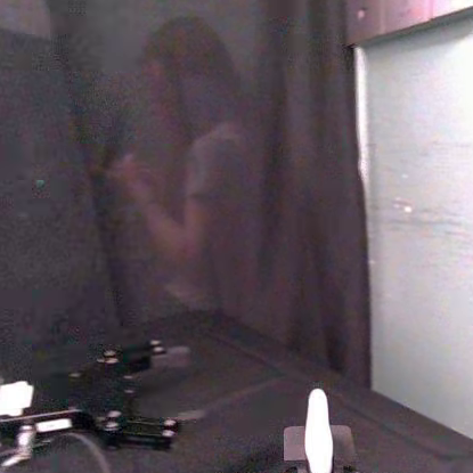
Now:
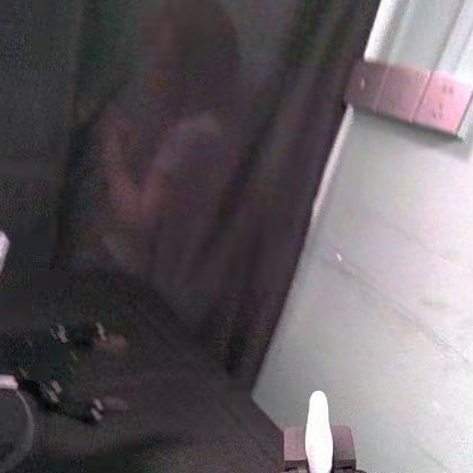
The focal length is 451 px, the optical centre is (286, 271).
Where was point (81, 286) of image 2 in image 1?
[153, 333]
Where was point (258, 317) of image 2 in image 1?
[346, 309]
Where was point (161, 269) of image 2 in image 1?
[228, 293]
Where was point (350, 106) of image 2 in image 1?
[358, 48]
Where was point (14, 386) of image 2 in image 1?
[67, 427]
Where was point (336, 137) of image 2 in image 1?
[356, 85]
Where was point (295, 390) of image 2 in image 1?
[417, 374]
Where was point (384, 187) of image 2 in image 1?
[428, 109]
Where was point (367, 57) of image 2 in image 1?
out of view
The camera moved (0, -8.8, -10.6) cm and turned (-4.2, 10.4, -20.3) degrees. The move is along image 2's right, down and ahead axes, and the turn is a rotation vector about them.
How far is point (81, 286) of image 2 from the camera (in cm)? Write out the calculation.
In image 1: (153, 333)
Lens distortion: small
Without the rotation = (153, 333) rotated by (4.2, -10.4, 20.3) degrees = (51, 235)
Disparity in y = 235 - 286 = -51 px
Pixels from centre = 235 - 271 = -36 px
Depth = (focal length * move down - pixels from centre * move ahead) / disparity = (451 * (-8.8) - (-36) * (-10.6)) / (-51) = (-3968.8 - 381.6) / (-51) = -4350.4 / (-51) = 85.3 cm
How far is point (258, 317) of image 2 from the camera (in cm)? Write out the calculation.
In image 1: (346, 309)
Lens distortion: small
Without the rotation = (346, 309) rotated by (4.2, -10.4, 20.3) degrees = (254, 280)
Disparity in y = 280 - 317 = -37 px
Pixels from centre = 280 - 271 = 9 px
Depth = (focal length * move down - pixels from centre * move ahead) / disparity = (451 * (-8.8) - 9 * (-10.6)) / (-37) = (-3968.8 - (-95.4)) / (-37) = -3873.4 / (-37) = 104.7 cm
